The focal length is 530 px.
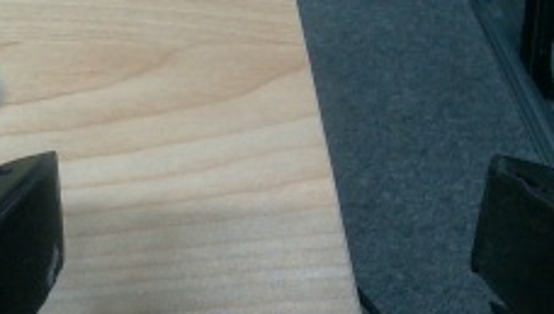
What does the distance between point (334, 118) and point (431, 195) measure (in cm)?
21.7

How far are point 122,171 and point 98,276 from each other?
28mm

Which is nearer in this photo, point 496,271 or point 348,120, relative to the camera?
point 496,271

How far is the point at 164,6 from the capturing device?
17.1 cm

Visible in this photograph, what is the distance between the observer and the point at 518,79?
1.13 metres

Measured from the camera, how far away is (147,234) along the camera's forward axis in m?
0.12

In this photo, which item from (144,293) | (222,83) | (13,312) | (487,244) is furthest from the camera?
(222,83)

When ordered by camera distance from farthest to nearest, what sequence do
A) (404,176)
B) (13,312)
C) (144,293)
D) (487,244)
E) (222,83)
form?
(404,176) → (222,83) → (144,293) → (487,244) → (13,312)

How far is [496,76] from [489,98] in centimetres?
7.2

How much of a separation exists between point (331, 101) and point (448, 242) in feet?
1.07

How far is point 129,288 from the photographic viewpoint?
11.4cm

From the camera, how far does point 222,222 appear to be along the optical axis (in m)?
0.13

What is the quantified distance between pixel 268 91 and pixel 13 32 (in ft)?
0.26

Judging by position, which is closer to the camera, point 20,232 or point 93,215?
point 20,232

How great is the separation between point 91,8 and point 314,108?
79 mm

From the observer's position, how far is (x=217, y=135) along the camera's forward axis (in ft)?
0.47

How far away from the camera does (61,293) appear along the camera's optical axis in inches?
4.33

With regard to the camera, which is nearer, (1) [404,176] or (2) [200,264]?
(2) [200,264]

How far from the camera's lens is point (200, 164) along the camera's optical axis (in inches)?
5.35

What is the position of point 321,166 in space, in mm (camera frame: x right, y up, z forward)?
(11, -3, 141)

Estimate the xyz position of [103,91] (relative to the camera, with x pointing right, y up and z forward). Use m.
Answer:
(-0.049, 0.019, 0.146)

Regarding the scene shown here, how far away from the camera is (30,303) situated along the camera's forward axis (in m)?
0.08

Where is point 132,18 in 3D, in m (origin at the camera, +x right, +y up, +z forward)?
(-0.046, 0.044, 0.165)
